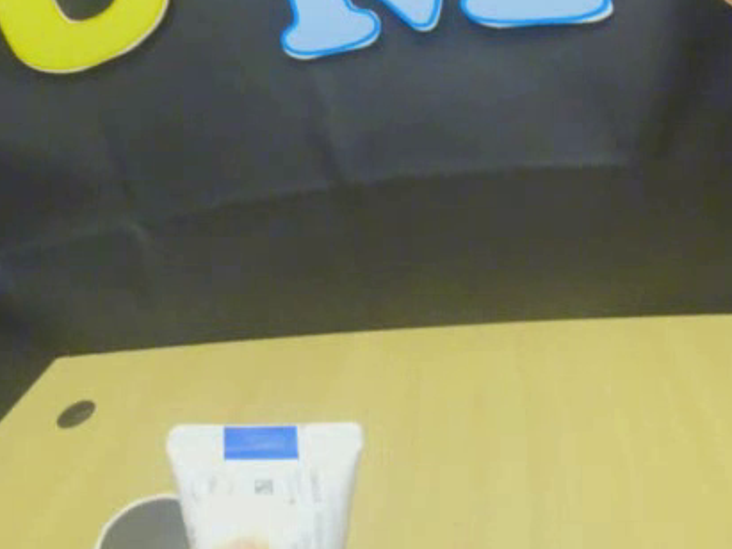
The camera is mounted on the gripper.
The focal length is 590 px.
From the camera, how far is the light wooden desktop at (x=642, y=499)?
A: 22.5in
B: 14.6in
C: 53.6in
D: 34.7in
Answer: B
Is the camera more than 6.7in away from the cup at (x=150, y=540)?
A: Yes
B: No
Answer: A
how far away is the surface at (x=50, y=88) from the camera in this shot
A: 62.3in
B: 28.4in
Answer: B
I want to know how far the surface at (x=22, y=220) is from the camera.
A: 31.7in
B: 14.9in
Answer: A
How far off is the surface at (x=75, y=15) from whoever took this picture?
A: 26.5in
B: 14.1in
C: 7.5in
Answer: A
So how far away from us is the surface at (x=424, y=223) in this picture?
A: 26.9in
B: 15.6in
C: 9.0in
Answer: A
